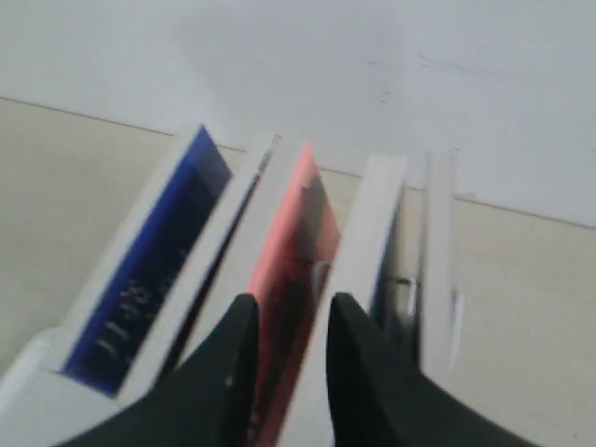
* **the pink-spined book near 298,224 vs the spot at 52,68 farther:** spot at 52,68
* **the spot at 33,121 camera depth (inches):** 26.1
* **closer to viewer the spot at 207,119 vs the spot at 272,239:** spot at 272,239
* **depth of the spot at 74,241 (inches):** 20.2
* **line length the pink-spined book near 298,224 to the spot at 74,241 (inches):** 14.3
* **camera range to the spot at 562,111 (inches):** 13.0
* **camera-to-spot at 522,58 distance (inches):** 12.2
